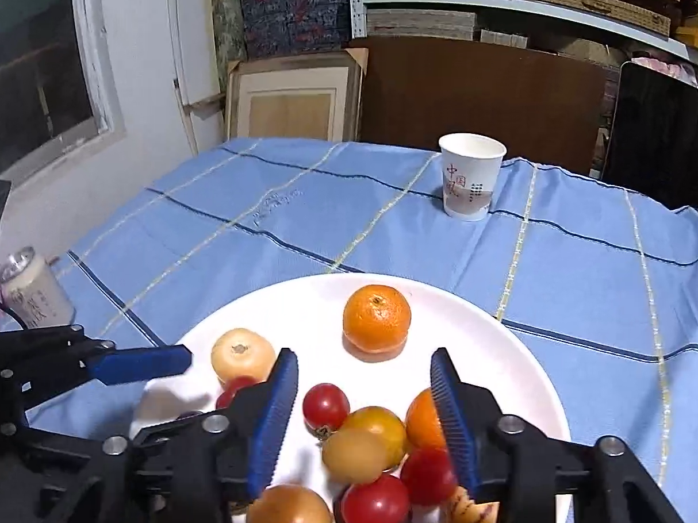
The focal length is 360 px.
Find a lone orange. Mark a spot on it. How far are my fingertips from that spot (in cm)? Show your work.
Where the fingertips would meet: pixel (368, 365), depth ~ 12.9 cm
Lone orange: pixel (376, 319), depth ~ 22.5 cm
Forward = object depth - fingertip depth = 22.5 - 12.9 = 9.6 cm
Right of the fingertips ~ 0.6 cm
Down from the fingertips ~ -0.4 cm
Distance = sqrt(forward**2 + right**2 + down**2) = sqrt(9.6**2 + 0.6**2 + (-0.4)**2) = 9.6 cm
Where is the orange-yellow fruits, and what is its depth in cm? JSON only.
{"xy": [289, 520], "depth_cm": 13.3}
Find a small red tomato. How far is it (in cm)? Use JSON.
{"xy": [326, 405], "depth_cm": 18.9}
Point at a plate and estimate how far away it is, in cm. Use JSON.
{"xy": [507, 365], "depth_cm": 20.9}
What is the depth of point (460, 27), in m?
0.97
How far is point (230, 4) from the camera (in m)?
1.19
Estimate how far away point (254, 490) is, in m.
0.06
